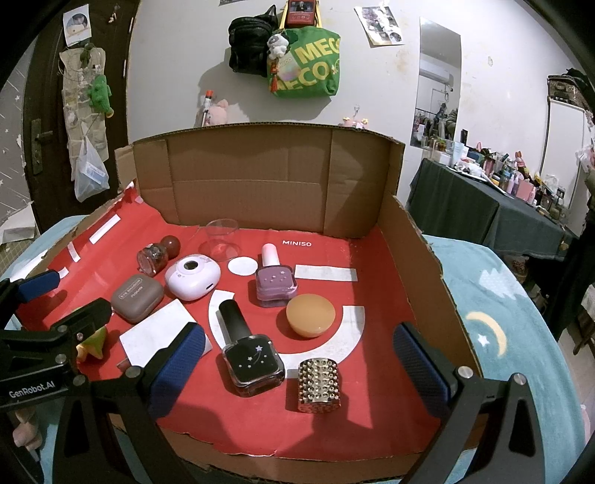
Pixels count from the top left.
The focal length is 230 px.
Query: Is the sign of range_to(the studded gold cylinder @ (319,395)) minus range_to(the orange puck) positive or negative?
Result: Negative
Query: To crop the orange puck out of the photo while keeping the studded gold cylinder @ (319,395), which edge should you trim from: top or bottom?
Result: Top
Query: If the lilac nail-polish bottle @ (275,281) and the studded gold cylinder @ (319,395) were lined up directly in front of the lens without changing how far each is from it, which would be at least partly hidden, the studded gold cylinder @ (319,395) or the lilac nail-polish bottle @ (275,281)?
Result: The lilac nail-polish bottle
